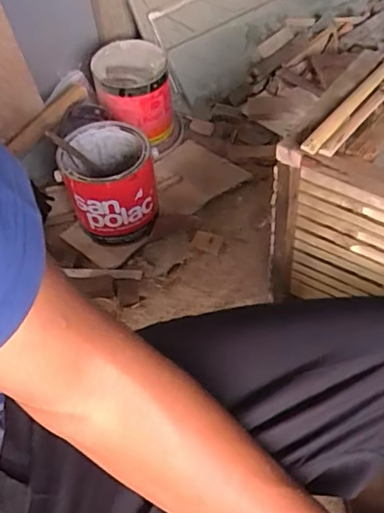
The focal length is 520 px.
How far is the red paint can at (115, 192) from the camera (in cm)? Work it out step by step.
Opposite edges: (107, 120), (107, 245)
Physical span ~ 22.4 cm
Apparent span = 245 - 120 = 125 px
Distance from the camera = focal length * physical span / apparent span = 520 * 22.4 / 125 = 93.2 cm
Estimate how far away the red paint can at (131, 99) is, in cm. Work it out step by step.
Opposite edges: (151, 42), (152, 145)
Physical span ~ 21.7 cm
Apparent span = sqrt((152 - 151)**2 + (145 - 42)**2) = 103 px
Distance from the camera = focal length * physical span / apparent span = 520 * 21.7 / 103 = 109.6 cm
